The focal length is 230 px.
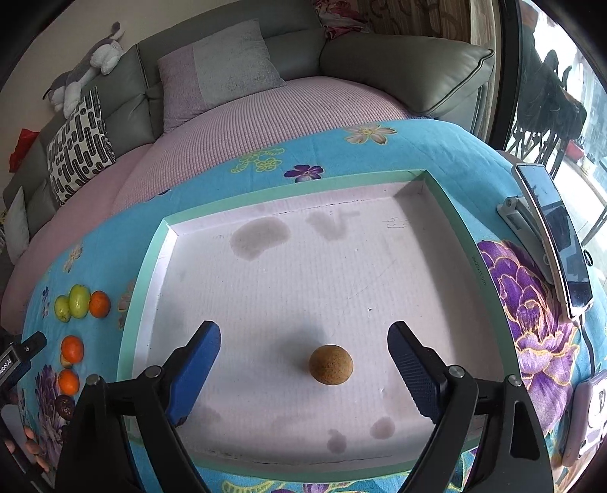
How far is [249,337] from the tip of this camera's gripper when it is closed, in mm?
59

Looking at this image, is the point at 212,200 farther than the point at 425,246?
Yes

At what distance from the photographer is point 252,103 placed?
18.79 inches

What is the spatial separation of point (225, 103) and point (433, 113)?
56.0 cm

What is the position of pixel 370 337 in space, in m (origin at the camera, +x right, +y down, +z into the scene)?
(0.047, 0.052, 0.149)

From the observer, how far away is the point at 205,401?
0.462 feet

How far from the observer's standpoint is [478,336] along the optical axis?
5.05 inches

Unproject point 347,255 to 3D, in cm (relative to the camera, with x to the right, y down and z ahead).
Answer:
(3.8, -0.4, 19.0)

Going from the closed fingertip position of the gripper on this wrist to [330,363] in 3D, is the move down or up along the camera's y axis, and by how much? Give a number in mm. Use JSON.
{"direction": "down", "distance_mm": 23}

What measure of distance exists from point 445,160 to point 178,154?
0.491 metres

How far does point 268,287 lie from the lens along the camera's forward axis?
0.613ft

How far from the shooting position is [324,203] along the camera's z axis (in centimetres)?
22.6

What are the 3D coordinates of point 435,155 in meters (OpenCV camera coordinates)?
(0.177, -0.140, 0.250)

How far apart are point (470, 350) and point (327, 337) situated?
107 millimetres

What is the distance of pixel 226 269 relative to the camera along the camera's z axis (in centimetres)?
20.6

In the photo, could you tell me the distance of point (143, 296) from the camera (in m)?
0.185

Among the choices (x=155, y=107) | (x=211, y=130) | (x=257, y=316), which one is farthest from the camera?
(x=155, y=107)

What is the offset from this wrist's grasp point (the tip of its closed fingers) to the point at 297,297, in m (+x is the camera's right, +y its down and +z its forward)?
(-0.005, -0.009, 0.048)

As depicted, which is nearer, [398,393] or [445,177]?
[398,393]

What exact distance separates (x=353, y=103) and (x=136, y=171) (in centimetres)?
54.6

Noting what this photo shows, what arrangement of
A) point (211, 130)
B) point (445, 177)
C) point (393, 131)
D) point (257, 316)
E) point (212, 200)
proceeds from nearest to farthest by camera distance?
point (257, 316)
point (445, 177)
point (212, 200)
point (393, 131)
point (211, 130)

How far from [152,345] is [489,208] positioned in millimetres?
371

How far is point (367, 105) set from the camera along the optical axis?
0.380 m

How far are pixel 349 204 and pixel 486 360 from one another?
18.8 cm

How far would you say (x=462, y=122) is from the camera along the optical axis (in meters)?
0.385

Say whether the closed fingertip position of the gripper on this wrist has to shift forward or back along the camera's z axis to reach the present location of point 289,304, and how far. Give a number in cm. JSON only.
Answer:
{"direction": "forward", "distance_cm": 4.6}

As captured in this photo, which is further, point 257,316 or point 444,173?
point 444,173
